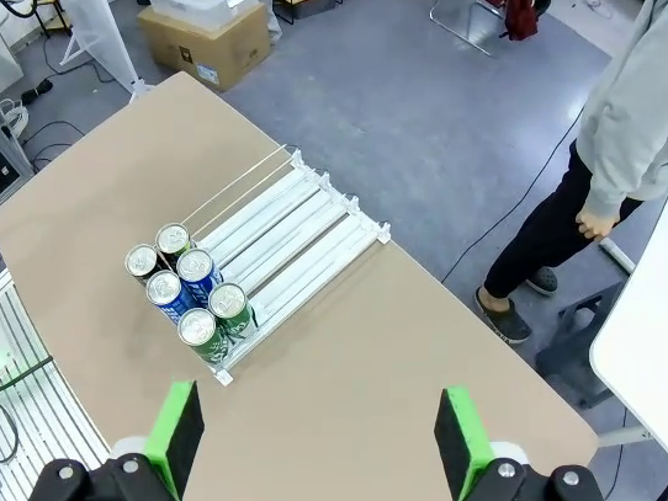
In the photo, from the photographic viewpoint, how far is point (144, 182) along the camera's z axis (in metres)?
0.830

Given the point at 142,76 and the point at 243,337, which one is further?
the point at 142,76

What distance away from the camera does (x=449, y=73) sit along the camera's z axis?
2.262 m

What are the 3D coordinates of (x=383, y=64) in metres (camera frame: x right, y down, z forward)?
(0.280, -1.017, 2.268)

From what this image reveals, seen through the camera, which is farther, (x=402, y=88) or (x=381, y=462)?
(x=402, y=88)

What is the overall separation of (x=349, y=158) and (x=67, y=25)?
2.375m

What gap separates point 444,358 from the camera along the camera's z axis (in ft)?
2.251

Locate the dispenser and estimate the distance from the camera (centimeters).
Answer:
(301, 230), 77.8 centimeters

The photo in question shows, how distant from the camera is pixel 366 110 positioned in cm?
210.5

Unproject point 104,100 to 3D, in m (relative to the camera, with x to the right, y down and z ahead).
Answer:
(-1.254, -0.847, 2.119)

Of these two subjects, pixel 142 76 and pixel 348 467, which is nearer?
pixel 348 467

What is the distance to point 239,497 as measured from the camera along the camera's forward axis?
22.92 inches

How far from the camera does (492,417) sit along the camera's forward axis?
0.642 meters

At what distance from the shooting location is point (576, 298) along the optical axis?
171.4cm

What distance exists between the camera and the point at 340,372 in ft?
2.213

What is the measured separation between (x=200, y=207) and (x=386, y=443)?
53.2cm

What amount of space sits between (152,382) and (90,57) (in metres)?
2.523

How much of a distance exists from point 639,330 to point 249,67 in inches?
83.31
